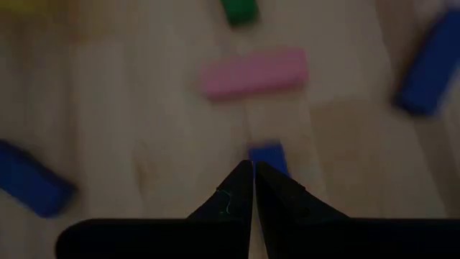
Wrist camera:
[request] For a two-finger grasp, how wide is the pink block near (253, 73)?
[reply] 1.2 inches wide.
[request] The blue block near (269, 156) is how far from the pink block near (253, 73)?
[reply] Looks like 2.4 inches.
[request] What's the biggest dimension of the pink block near (253, 73)?
[reply] About 3.1 inches.
[request] What is the depth value of the blue block near (269, 156)?
[reply] Depth: 6.2 inches.
